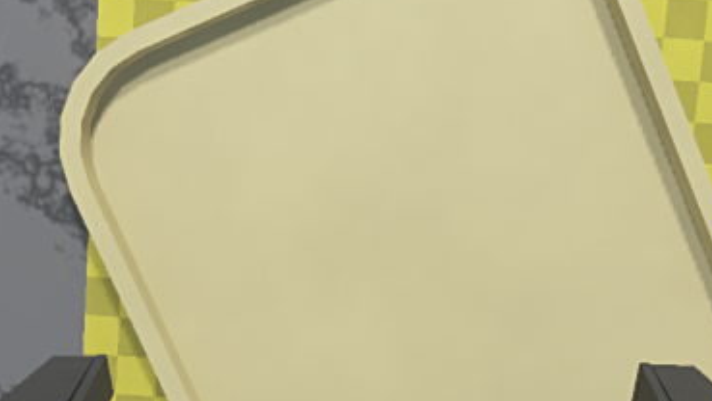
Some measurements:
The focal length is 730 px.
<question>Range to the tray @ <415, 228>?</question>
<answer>21.8 cm</answer>
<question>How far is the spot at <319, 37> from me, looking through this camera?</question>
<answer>21.4 cm</answer>
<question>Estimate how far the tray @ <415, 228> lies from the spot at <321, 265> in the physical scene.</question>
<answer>3.0 cm</answer>
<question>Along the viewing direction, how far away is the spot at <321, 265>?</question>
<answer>22.0 cm</answer>
